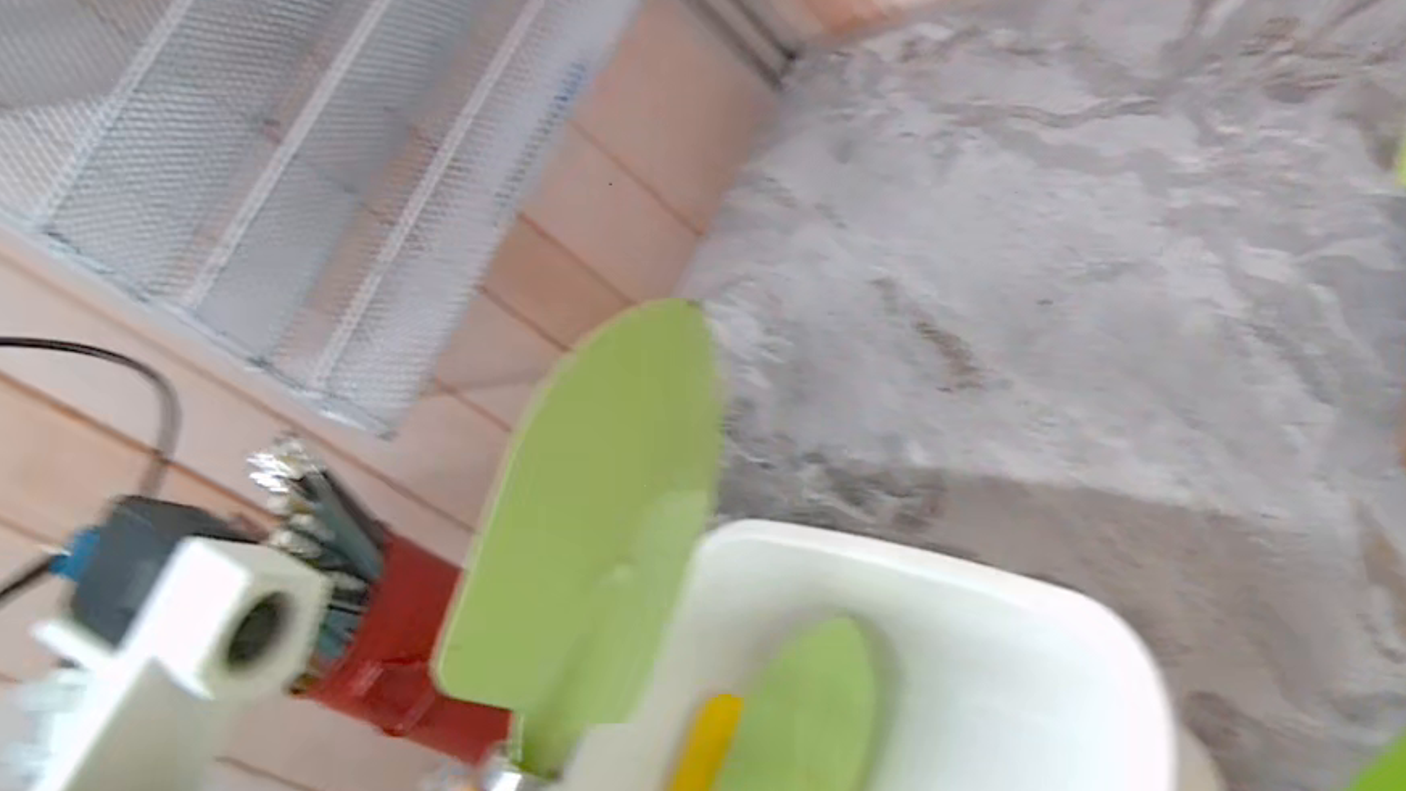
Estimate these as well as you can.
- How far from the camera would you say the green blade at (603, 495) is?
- 242 mm, roughly.
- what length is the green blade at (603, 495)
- I make the green blade at (603, 495) about 95 mm.
